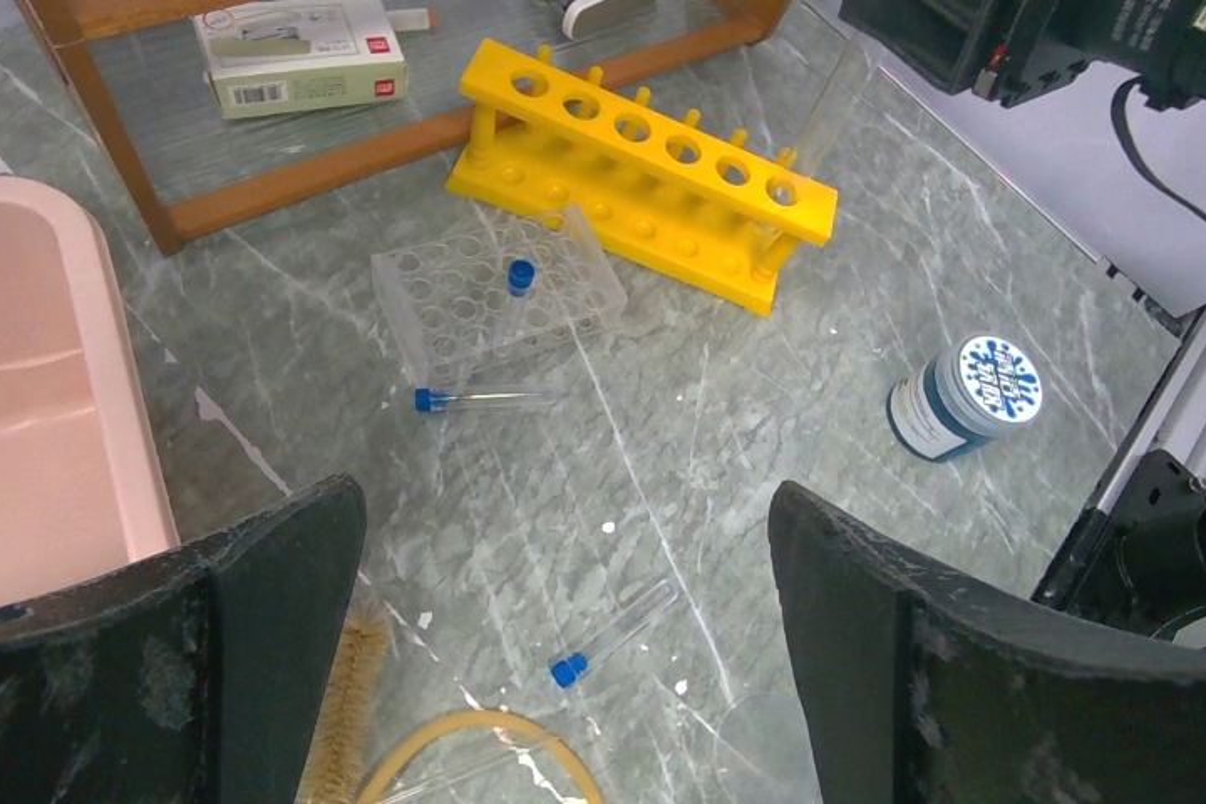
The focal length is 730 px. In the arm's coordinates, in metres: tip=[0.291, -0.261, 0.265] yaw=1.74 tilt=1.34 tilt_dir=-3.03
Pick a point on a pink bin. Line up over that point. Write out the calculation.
Pink bin: pixel (25, 494)
Going straight down, the gripper lands at: (467, 645)
Error right in the picture ~ -0.220 m
Error up in the picture ~ 0.060 m
Picture right, in the arm's axes = (cos(yaw), sin(yaw)) = (cos(1.74), sin(1.74)) = (-0.168, 0.986)
Picture up, in the arm's axes = (-sin(yaw), cos(yaw)) = (-0.986, -0.168)
Move = error right * picture right + error up * picture up = -0.220 * (-0.168, 0.986) + 0.060 * (-0.986, -0.168) = (-0.022, -0.227) m
Goal = tip + move = (0.291, -0.261) + (-0.022, -0.227) = (0.269, -0.488) m
Length of the move = sqrt((-0.022)**2 + (-0.227)**2) = 0.228 m
Lined up before moving (within 0.02 m)? 0.228 >= 0.02, so no
